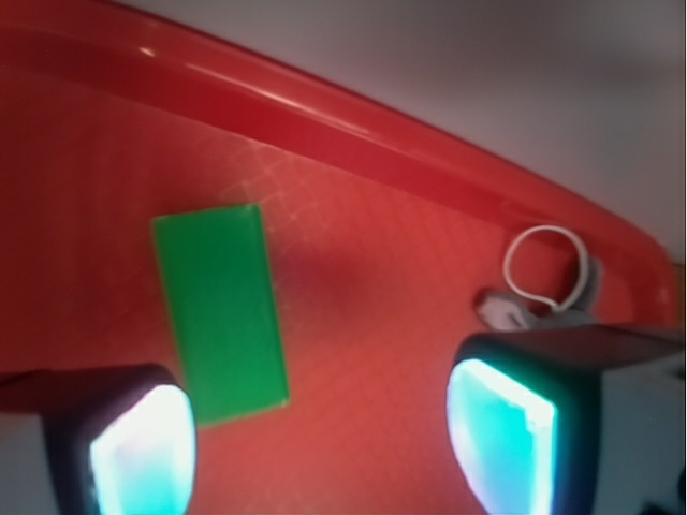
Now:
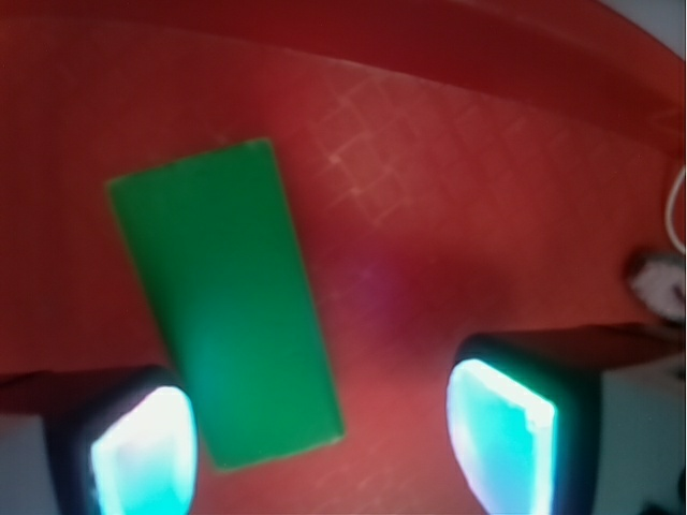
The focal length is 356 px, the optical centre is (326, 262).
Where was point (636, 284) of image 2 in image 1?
[481, 312]
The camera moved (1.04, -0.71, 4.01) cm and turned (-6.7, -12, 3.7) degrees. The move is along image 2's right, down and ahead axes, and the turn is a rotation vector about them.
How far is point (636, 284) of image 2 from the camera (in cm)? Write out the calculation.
Match in image 1: (481, 312)
Lens distortion: too large to triangulate
Depth by eye ~ 9.2 cm
